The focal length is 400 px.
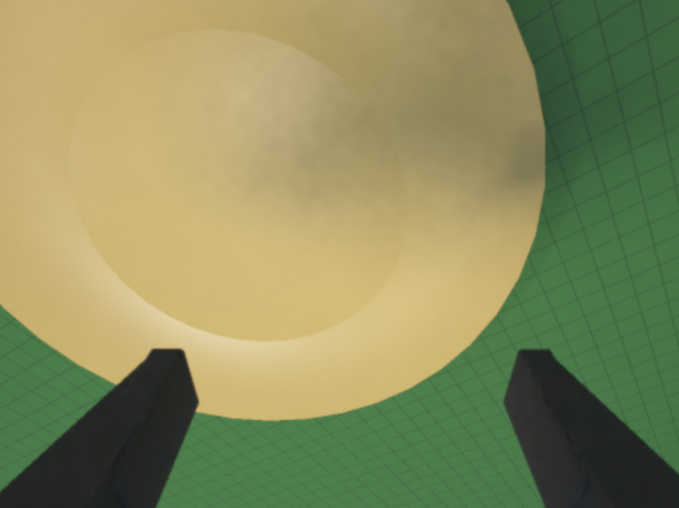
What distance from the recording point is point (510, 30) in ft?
0.43

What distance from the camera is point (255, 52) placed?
0.487 feet

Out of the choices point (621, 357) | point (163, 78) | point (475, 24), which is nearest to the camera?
point (475, 24)

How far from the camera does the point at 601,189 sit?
172 mm

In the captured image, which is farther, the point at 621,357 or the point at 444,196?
the point at 621,357

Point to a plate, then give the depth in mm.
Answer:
[242,165], 170 mm

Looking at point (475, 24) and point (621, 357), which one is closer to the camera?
point (475, 24)

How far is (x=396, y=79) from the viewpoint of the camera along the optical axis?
0.481 ft

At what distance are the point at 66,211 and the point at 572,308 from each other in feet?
0.82

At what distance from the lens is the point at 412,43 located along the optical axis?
0.453ft

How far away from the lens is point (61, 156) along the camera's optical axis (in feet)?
0.56

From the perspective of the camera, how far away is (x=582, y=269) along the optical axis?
0.19m

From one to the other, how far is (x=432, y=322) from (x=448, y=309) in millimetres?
11

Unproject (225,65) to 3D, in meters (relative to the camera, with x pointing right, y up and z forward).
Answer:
(-0.041, 0.068, 0.151)

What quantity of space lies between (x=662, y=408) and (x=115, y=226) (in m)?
0.33

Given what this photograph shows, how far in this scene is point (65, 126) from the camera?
16.4cm

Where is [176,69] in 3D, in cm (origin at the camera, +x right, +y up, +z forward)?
(-5.9, 6.7, 15.3)

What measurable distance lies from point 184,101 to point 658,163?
0.643ft
